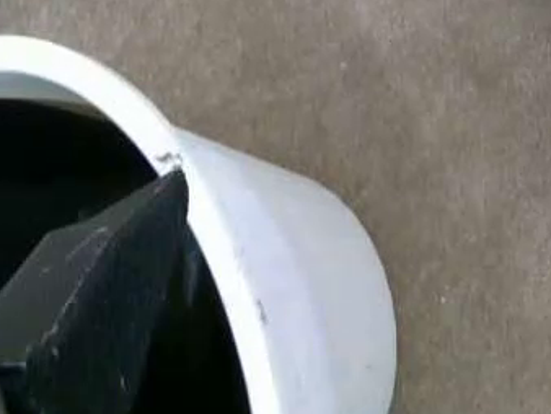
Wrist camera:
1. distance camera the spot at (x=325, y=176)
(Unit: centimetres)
44.5 centimetres
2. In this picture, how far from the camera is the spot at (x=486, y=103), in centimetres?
38.9 centimetres
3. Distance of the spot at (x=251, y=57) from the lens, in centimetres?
47.7 centimetres
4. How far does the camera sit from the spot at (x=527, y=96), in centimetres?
37.5 centimetres
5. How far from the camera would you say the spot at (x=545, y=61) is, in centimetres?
37.0 centimetres
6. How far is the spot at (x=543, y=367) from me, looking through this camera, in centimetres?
36.7 centimetres
